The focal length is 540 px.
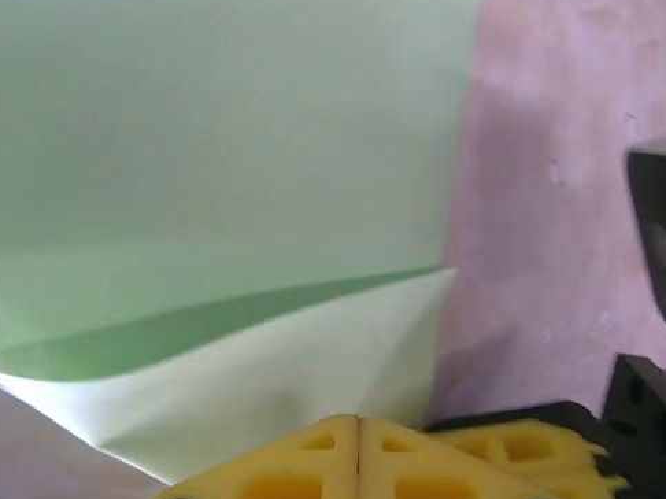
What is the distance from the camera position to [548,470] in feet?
0.35

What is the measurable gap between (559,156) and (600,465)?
0.09 m

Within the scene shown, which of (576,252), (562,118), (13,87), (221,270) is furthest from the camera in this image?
(576,252)

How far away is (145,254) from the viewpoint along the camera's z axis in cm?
8.1

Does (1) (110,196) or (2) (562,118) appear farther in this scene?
(2) (562,118)

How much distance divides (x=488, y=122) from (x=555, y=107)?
0.104 feet

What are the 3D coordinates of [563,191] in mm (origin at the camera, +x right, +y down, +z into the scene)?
(70, -18, 161)

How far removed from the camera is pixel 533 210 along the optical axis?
0.15 meters

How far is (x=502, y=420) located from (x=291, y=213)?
7.4cm

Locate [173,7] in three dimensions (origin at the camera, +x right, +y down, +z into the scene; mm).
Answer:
(-22, -34, 75)

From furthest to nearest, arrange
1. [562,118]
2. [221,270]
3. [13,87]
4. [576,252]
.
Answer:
1. [576,252]
2. [562,118]
3. [221,270]
4. [13,87]

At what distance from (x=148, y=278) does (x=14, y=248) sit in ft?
0.06

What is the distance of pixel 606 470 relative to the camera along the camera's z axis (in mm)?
102

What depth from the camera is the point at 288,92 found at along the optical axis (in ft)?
0.30

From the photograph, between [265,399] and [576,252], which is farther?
[576,252]

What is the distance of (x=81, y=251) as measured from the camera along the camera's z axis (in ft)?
0.25

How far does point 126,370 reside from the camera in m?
0.08

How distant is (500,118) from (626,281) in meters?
0.12

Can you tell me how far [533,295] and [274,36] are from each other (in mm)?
116

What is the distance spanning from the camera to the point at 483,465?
7.3cm

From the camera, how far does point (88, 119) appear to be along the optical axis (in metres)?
0.07

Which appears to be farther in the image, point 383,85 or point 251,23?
point 383,85

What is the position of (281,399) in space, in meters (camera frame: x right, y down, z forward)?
(-0.010, 0.029, 0.104)
